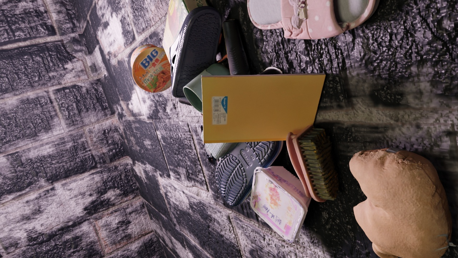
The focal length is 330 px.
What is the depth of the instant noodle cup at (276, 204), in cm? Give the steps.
Endpoints: (253, 175), (304, 220)
Actual size ≈ 14.9 cm
Size in the image = √((304 − 253)² + (220 − 175)²) = 68 px
Distance from the camera = focal length × actual size ÷ size in the image = 330 × 14.9 ÷ 68 = 72.3 cm
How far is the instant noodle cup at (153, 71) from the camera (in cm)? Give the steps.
Endpoints: (151, 44), (151, 92)
Actual size ≈ 16.1 cm
Size in the image = 92 − 44 = 48 px
Distance from the camera = focal length × actual size ÷ size in the image = 330 × 16.1 ÷ 48 = 110.7 cm
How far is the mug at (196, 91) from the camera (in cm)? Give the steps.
Endpoints: (221, 64), (191, 105)
Actual size ≈ 12.4 cm
Size in the image = √((221 − 191)² + (105 − 64)²) = 51 px
Distance from the camera = focal length × actual size ÷ size in the image = 330 × 12.4 ÷ 51 = 80.2 cm
